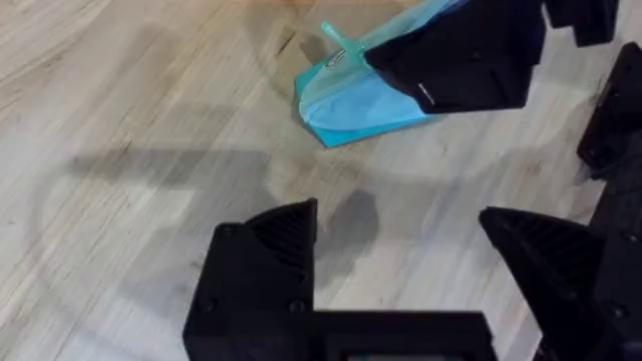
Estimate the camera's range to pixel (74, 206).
Pixel (74, 206) sits about 29.8 centimetres away.

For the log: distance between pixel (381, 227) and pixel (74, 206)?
~28.2 centimetres

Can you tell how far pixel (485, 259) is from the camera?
Close to 42.9 centimetres.

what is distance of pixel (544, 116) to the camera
About 47.3 centimetres from the camera.

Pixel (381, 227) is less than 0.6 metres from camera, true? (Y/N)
Y

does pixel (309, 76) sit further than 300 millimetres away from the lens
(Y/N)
Y

